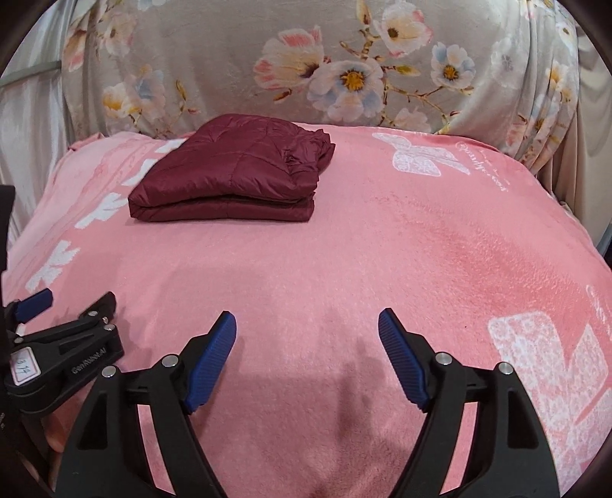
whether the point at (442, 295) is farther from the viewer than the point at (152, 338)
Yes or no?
Yes
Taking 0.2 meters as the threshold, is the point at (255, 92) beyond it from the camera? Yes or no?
Yes
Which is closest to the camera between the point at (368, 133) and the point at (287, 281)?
point at (287, 281)
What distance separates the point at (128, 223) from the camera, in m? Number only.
0.264
